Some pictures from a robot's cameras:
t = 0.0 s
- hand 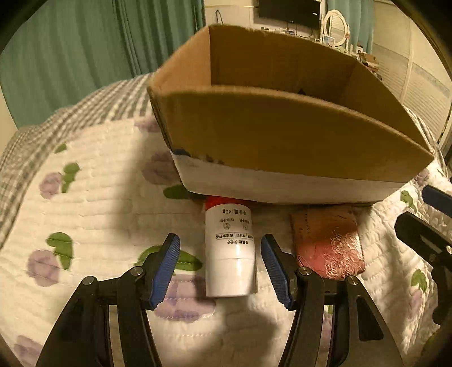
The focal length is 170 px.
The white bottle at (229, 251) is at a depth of 4.0 inches.
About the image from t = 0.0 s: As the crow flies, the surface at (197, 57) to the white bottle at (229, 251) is 6.0 inches.
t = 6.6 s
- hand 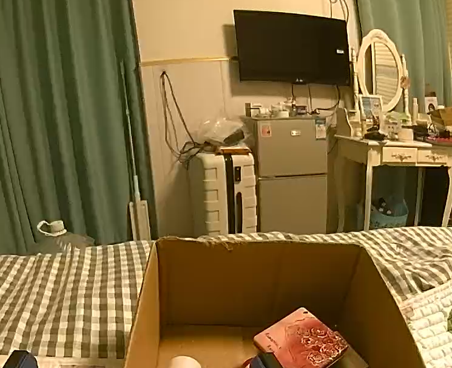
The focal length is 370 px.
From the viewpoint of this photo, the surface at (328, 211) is 89.3 inches away.
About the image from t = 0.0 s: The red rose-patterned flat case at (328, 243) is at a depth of 4.8 inches.
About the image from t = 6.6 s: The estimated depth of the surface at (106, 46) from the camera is 78.3 inches.
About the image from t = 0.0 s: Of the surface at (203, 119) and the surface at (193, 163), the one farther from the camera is the surface at (193, 163).
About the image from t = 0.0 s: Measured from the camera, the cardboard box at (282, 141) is 2.7 inches away.
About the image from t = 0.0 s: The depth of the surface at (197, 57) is 4.4 inches.
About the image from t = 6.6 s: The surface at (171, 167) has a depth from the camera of 85.0 inches.
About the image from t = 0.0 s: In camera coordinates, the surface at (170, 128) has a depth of 2.7 inches.
